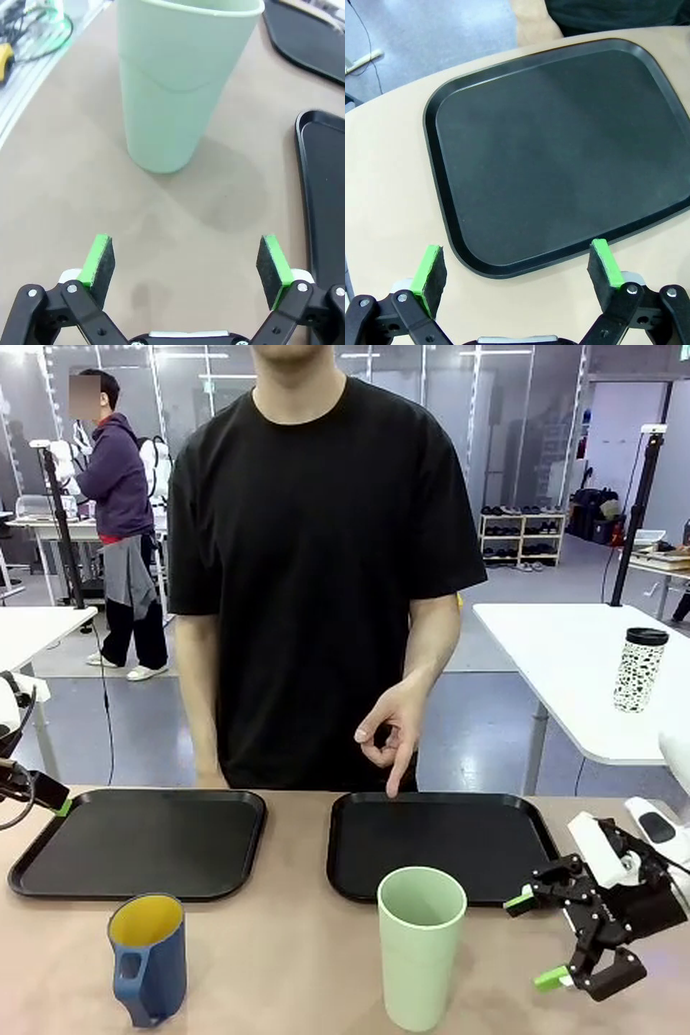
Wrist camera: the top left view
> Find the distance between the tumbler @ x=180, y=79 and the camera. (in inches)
Approx. 5.5 in.
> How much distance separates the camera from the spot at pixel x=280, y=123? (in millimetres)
Approx. 302 mm.
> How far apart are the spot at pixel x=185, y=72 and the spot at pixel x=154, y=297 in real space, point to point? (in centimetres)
Approx. 15.9 cm.
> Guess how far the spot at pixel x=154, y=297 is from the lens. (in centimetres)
Approx. 18.3 cm.
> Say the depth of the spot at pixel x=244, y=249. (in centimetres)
Approx. 21.2 cm.
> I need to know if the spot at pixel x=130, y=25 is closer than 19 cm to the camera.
Yep.
